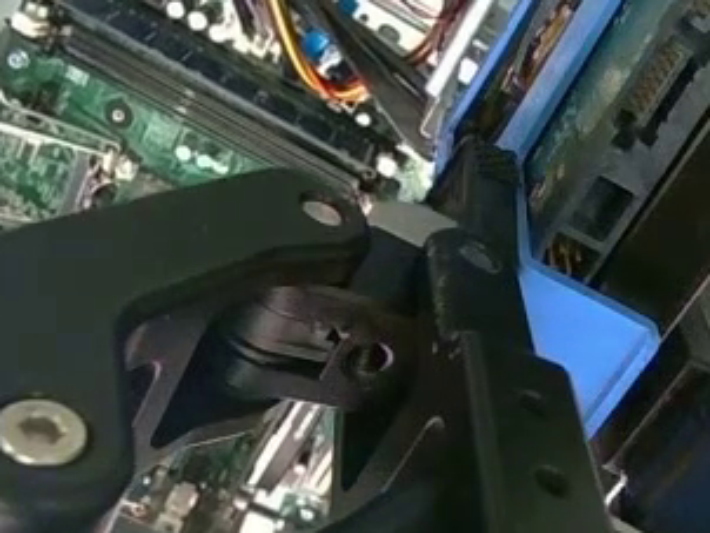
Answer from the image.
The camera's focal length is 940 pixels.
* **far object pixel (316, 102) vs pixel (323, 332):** pixel (316, 102)
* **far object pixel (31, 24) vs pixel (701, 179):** pixel (31, 24)
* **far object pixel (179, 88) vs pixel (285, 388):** pixel (179, 88)
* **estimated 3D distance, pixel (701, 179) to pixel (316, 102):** 10.6 inches
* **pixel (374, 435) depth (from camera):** 4.3 inches
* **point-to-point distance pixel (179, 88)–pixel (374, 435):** 12.0 inches
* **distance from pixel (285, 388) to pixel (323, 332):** 0.3 inches
